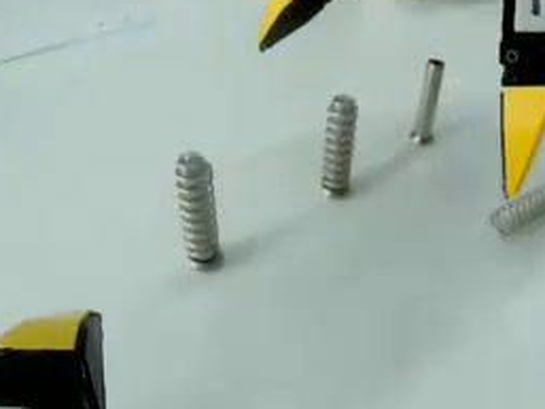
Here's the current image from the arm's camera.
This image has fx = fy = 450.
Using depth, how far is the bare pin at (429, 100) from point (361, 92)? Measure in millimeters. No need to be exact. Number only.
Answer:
89
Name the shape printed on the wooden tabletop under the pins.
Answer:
The surface under the pins doesn't look like wood; it is a plain, pale grey-white with no printed shape to be seen.
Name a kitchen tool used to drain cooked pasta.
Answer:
A colander
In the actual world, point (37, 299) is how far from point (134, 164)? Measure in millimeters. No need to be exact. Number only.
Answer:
114
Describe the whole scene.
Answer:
Three small metal pins stand upright on a pale, smooth surface, two of them with springs around them and one bare. Another spring lies on its side at the right edge. Yellow and black gripper parts reach in from the edges of the view.
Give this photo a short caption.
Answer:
Metal pins and springs on a pale surface
